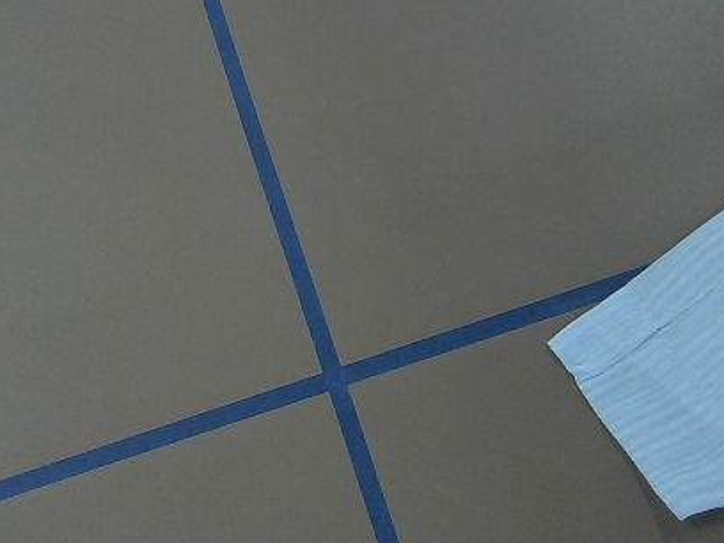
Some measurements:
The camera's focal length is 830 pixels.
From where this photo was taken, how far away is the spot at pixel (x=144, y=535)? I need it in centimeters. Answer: 41.4 centimeters
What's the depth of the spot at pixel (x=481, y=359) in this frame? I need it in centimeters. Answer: 42.7 centimeters
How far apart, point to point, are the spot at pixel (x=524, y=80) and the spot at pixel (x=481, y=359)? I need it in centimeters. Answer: 15.7 centimeters
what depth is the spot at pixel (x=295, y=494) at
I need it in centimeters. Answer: 41.6 centimeters
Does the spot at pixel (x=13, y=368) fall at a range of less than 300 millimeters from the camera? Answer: no
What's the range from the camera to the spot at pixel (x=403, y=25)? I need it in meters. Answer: 0.476 meters
